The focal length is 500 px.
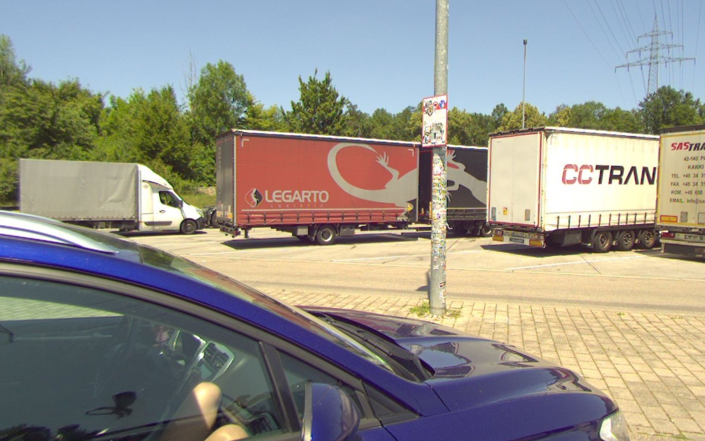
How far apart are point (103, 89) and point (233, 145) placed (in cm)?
3611

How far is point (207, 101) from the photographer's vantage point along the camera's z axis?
4061 centimetres

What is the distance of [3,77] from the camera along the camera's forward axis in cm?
4702

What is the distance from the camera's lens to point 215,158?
1936 centimetres

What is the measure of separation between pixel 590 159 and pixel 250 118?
102ft

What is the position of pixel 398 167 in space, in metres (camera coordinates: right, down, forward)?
(1.91, -2.08, 20.59)

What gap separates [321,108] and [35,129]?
21112 mm

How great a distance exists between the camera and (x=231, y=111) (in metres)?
41.4

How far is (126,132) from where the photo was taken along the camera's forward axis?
3986 cm

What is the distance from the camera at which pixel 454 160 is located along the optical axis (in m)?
21.9

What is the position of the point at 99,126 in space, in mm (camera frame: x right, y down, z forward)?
(-21685, -7708, 43948)

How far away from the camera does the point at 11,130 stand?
1454 inches

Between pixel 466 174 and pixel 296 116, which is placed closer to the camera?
pixel 466 174

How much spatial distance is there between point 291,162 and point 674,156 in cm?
1273

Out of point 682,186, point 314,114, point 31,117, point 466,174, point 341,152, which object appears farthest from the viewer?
point 314,114

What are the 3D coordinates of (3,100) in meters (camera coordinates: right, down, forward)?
(-25.85, -8.58, 38.32)

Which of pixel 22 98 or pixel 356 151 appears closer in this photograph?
pixel 356 151

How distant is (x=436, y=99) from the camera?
6.39m

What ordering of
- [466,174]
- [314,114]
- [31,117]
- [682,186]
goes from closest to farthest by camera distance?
[682,186] → [466,174] → [31,117] → [314,114]

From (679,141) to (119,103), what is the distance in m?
43.1

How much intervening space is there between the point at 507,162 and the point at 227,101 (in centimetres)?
2987

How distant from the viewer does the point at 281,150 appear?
18235 millimetres

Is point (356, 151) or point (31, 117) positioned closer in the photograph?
point (356, 151)
